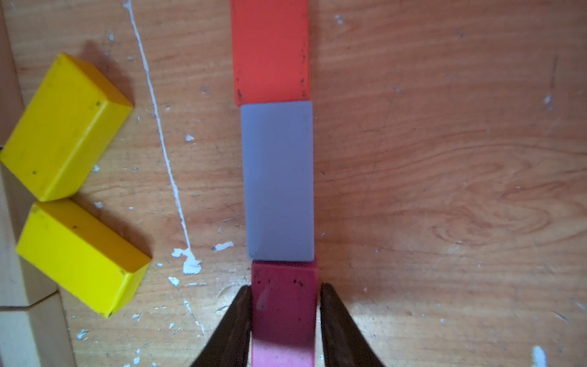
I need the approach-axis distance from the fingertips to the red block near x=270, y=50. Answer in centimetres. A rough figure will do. ~3 cm
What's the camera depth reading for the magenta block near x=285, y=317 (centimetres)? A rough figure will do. ~8 cm
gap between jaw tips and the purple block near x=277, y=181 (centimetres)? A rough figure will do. ~5 cm
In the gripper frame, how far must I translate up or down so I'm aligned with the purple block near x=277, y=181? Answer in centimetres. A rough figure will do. up: 5 cm
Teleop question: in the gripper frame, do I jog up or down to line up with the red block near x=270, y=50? up
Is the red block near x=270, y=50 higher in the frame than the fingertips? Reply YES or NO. YES
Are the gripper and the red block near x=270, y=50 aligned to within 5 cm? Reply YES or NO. NO
